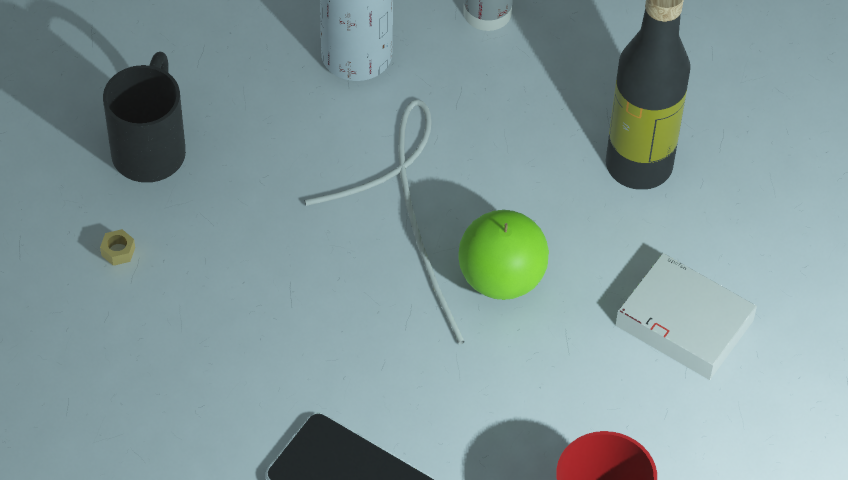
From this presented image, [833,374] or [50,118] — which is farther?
[50,118]

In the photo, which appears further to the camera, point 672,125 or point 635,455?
point 672,125

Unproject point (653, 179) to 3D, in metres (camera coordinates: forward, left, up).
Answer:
(2.163, -0.200, 0.053)

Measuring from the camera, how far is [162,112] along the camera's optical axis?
2.182 meters

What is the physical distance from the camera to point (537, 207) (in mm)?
2160

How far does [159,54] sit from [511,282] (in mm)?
373

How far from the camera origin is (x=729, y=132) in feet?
7.249

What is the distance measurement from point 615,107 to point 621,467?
1.068 feet

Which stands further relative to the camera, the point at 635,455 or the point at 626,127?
the point at 626,127

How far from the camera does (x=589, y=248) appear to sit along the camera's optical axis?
213.7 centimetres

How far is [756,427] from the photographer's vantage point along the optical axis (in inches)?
80.35

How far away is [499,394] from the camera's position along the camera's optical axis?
205.4cm

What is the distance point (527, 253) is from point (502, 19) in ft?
0.969

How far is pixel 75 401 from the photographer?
204.2 cm

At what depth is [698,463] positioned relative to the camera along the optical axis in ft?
6.630

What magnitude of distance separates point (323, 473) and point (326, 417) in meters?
0.052

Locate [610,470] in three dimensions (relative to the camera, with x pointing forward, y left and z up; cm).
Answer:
(197.6, -14.8, -18.3)

